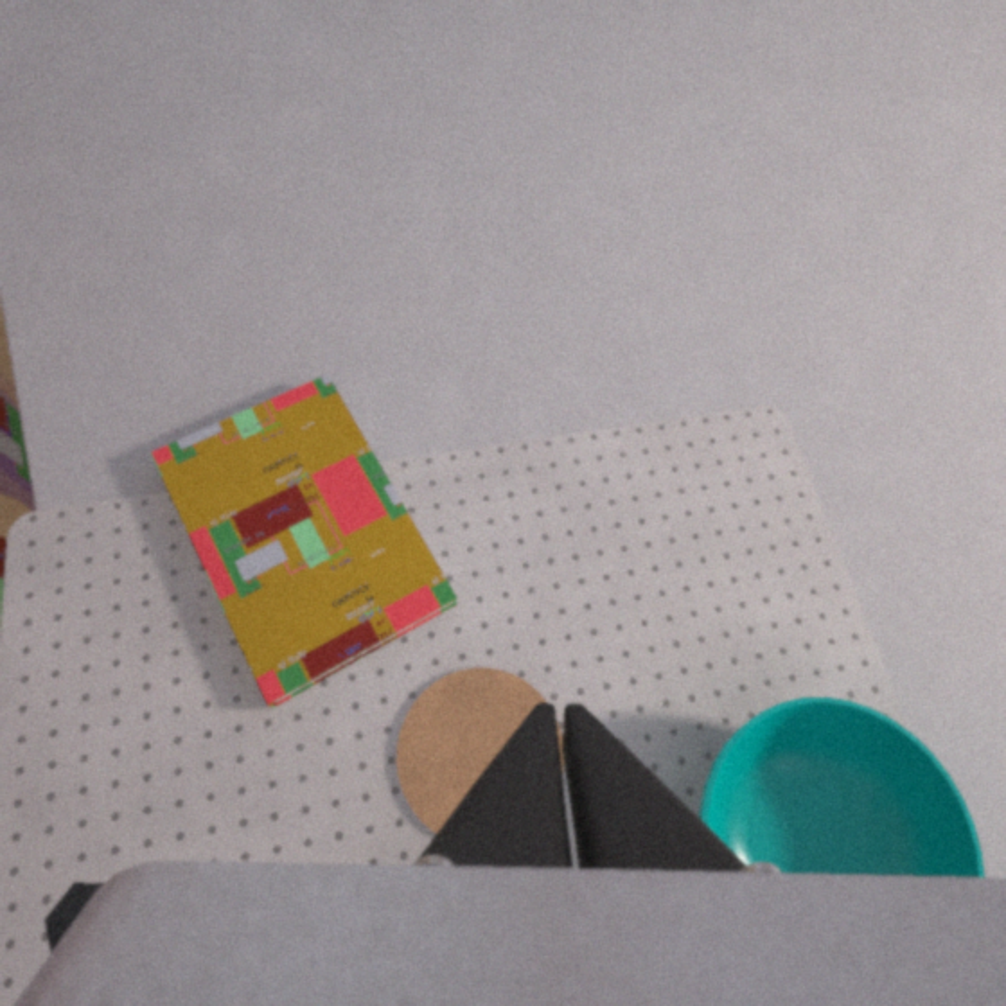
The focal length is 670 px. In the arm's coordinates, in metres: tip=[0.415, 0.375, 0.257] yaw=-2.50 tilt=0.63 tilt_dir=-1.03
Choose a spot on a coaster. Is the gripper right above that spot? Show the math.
Coaster: pixel (458, 737)
Where the gripper would land if lowered vertically: (484, 755)
Gap right in the image ≈ -0.015 m
Gap up in the image ≈ 0.010 m
Image right, in the arm's axes = (cos(yaw), sin(yaw)) = (cos(-2.50), sin(-2.50)) = (-0.801, -0.598)
Image up, in the arm's axes = (-sin(yaw), cos(yaw)) = (0.598, -0.801)
Move = gap right · image right + gap up · image up = -0.015 · (-0.801, -0.598) + 0.010 · (0.598, -0.801) = (0.018, 0.001) m
Goal = tip + move = (0.415, 0.375) + (0.018, 0.001) = (0.433, 0.376) m
Distance to move = √(0.018² + 0.001²) = 0.018 m
Lined up (within 0.02 m)? 0.018 < 0.02, so yes
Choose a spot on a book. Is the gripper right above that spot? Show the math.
Book: pixel (302, 538)
Where the gripper would land if lowered vertically: (484, 755)
Gap right in the image ≈ -0.115 m
Gap up in the image ≈ 0.122 m
Image right, in the arm's axes = (cos(yaw), sin(yaw)) = (cos(-2.50), sin(-2.50)) = (-0.801, -0.598)
Image up, in the arm's axes = (-sin(yaw), cos(yaw)) = (0.598, -0.801)
Move = gap right · image right + gap up · image up = -0.115 · (-0.801, -0.598) + 0.122 · (0.598, -0.801) = (0.165, -0.029) m
Goal = tip + move = (0.415, 0.375) + (0.165, -0.029) = (0.580, 0.346) m
Distance to move = √(0.165² + (-0.029)²) = 0.168 m
Lined up (within 0.02 m)? 0.168 ≥ 0.02, so no
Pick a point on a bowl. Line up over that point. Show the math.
Bowl: pixel (838, 796)
Where the gripper would land if lowered vertically: (484, 755)
Gap right in the image ≈ 0.204 m
Gap up in the image ≈ -0.019 m
Image right, in the arm's axes = (cos(yaw), sin(yaw)) = (cos(-2.50), sin(-2.50)) = (-0.801, -0.598)
Image up, in the arm's axes = (-sin(yaw), cos(yaw)) = (0.598, -0.801)
Move = gap right · image right + gap up · image up = 0.204 · (-0.801, -0.598) + (-0.019) · (0.598, -0.801) = (-0.175, -0.107) m
Goal = tip + move = (0.415, 0.375) + (-0.175, -0.107) = (0.240, 0.268) m
Distance to move = √((-0.175)² + (-0.107)²) = 0.205 m
Already lined up (within 0.02 m)? 0.205 ≥ 0.02, so no
